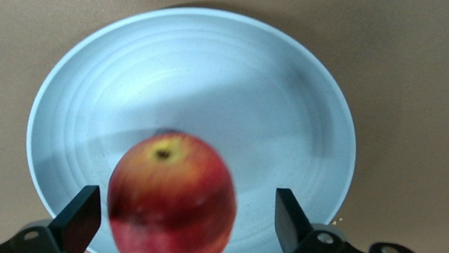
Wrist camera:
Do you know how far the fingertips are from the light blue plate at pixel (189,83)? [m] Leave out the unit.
0.072

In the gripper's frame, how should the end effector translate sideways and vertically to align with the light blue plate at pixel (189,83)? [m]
0.001 to the left; 0.066 up

